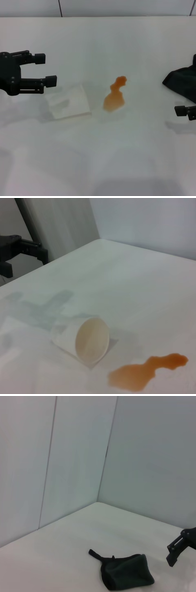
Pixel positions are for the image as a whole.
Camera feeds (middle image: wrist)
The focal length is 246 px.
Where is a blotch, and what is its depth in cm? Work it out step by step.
Location: (148, 371)
Edge pixels: (110, 385), (188, 359)
Size in pixels = sqrt((188 - 110)**2 + (385 - 359)**2) = 82 px
Actual size ~ 11.7 cm
Distance from the camera = focal length * actual size / size in pixels = 246 * 11.7 / 82 = 35.1 cm
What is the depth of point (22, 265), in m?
1.957
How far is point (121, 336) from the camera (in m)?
0.440
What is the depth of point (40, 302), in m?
0.640
